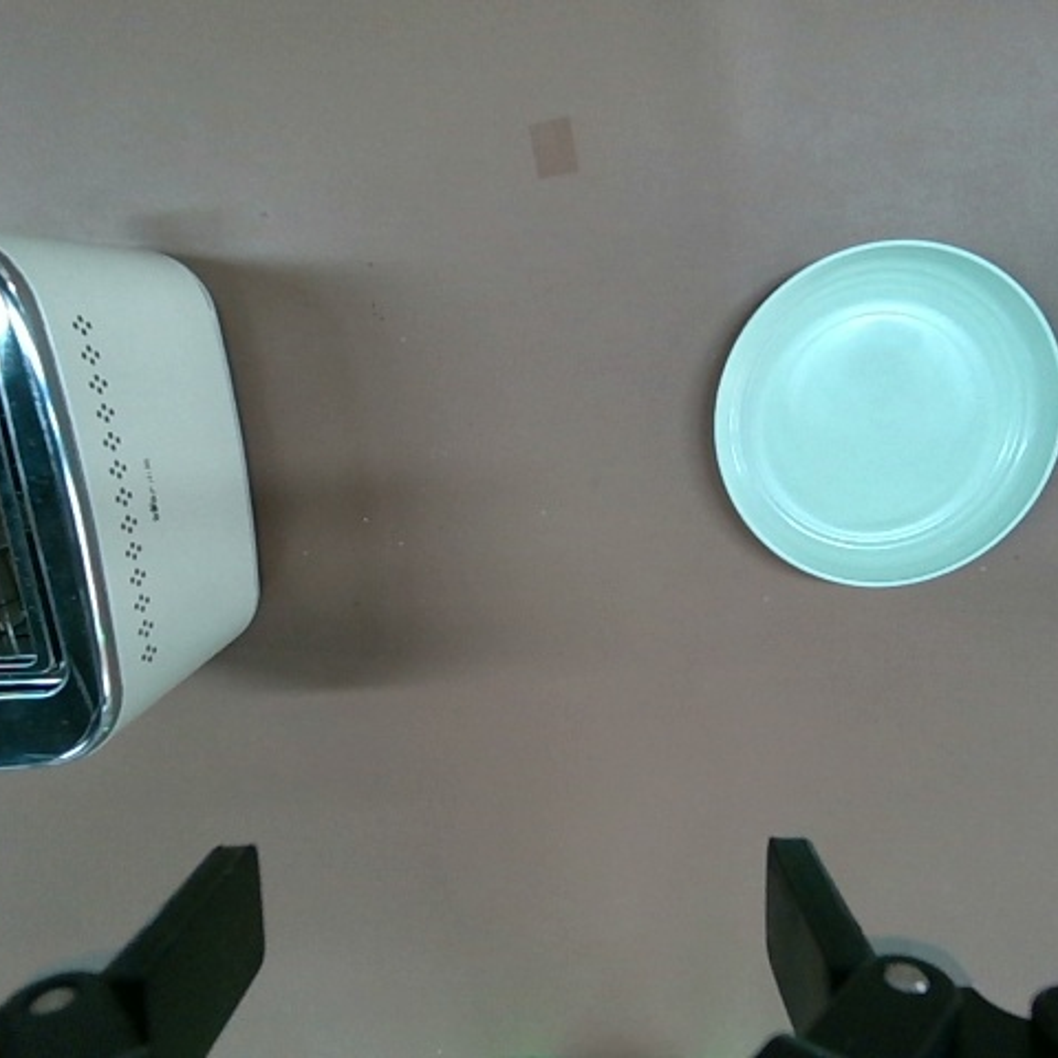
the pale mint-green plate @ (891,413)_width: 19.9 centimetres
